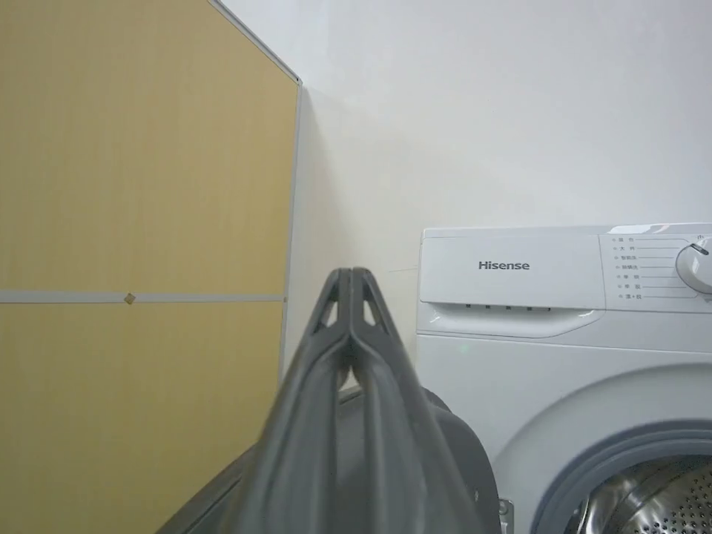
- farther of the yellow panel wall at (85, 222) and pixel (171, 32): Pixel (171, 32)
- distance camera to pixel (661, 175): 0.743 m
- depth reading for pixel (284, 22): 1.113 m
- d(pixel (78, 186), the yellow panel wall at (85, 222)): 0.058 m
